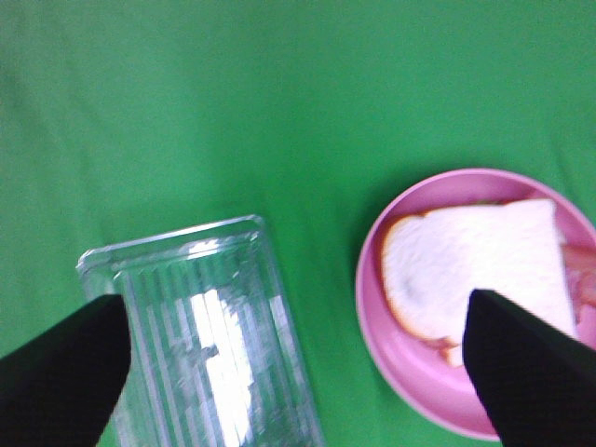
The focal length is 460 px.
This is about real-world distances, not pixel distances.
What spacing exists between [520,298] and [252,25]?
0.309 m

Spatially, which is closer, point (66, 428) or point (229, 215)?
point (66, 428)

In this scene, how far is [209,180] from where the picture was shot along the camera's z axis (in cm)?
38.1

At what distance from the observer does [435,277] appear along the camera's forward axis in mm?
359

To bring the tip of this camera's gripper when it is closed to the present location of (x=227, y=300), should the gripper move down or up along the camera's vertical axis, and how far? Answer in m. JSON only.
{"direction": "down", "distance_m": 0.047}

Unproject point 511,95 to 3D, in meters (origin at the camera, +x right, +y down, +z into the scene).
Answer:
(0.188, -0.094, 0.404)

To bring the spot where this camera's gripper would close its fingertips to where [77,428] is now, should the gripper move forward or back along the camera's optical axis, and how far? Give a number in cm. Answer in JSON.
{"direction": "back", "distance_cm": 2.6}

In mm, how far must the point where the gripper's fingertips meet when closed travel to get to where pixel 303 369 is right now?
269

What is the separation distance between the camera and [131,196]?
376 millimetres

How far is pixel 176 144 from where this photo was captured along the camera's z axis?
0.382m

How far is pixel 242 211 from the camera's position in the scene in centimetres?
38.0

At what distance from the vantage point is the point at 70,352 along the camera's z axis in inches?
3.59

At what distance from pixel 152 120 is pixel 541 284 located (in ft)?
1.097

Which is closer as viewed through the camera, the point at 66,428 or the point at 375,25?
the point at 66,428

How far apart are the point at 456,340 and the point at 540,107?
0.215 meters

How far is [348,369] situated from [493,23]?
1.059 ft

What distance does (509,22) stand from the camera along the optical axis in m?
0.411

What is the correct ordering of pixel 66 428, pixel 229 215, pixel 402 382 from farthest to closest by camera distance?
pixel 229 215
pixel 402 382
pixel 66 428

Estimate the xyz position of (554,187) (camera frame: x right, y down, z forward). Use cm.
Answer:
(22.1, -1.3, 39.7)

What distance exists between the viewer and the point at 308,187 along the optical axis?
1.264 ft

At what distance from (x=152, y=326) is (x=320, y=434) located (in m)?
0.158

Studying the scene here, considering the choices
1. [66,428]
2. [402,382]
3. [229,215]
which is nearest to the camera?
[66,428]

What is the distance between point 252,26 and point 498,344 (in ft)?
1.161

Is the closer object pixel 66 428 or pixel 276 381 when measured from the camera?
pixel 66 428

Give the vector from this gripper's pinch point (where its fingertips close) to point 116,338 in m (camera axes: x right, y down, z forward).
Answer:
(-0.043, 0.001, -0.009)

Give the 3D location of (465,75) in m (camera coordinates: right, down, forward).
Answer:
(0.147, -0.111, 0.403)

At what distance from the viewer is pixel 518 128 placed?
1.316ft
